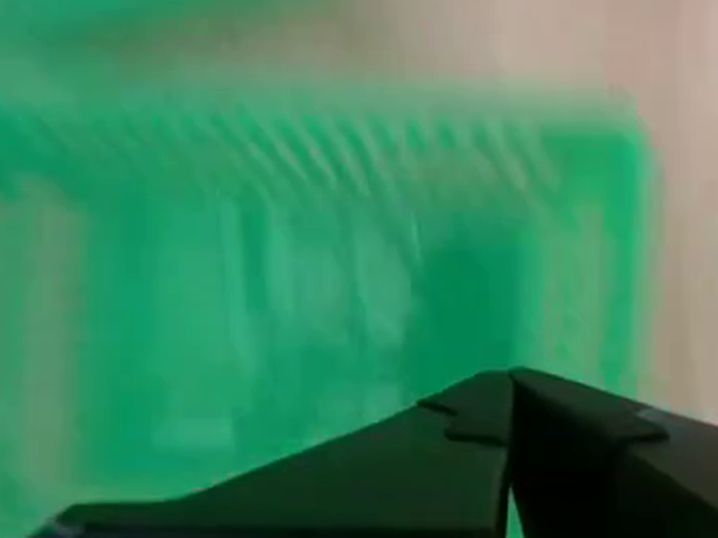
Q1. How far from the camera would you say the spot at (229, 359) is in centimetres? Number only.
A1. 18.1

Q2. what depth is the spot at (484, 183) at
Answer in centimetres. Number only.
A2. 17.5

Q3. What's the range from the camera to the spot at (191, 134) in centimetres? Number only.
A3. 18.7

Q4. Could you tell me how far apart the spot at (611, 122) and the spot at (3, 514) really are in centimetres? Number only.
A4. 19.5

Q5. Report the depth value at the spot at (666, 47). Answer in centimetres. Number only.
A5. 17.0

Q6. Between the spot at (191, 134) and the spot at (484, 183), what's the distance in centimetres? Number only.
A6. 8.1

